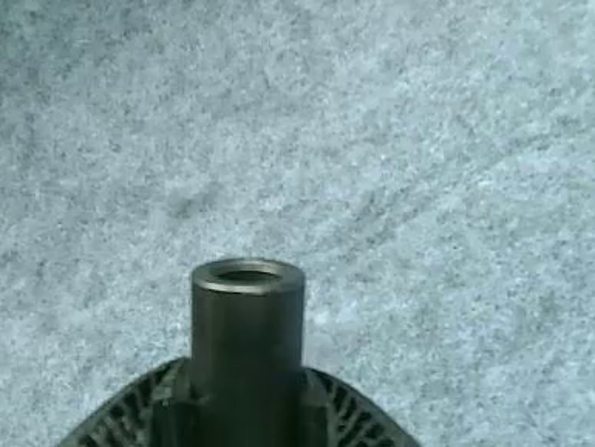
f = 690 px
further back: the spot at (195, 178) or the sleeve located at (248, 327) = the spot at (195, 178)
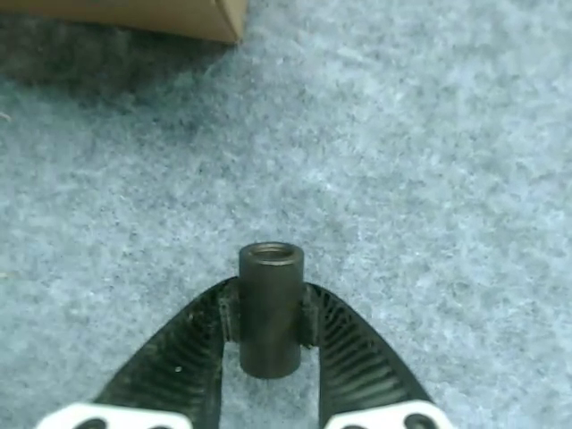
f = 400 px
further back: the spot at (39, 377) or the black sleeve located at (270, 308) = the spot at (39, 377)
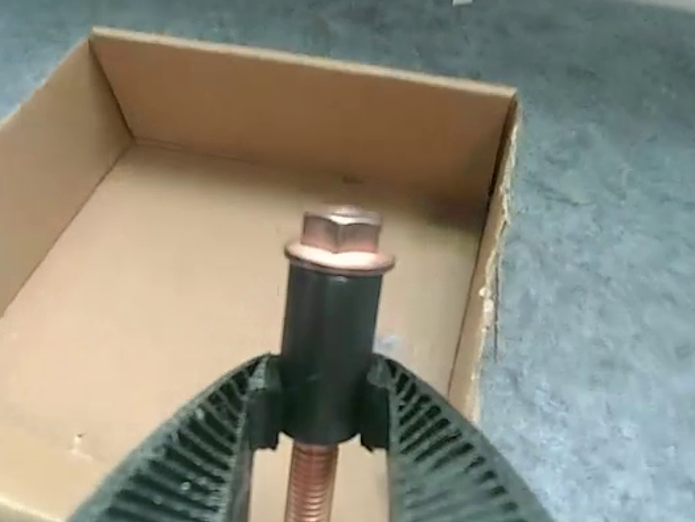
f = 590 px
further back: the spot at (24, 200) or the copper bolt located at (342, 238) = the spot at (24, 200)
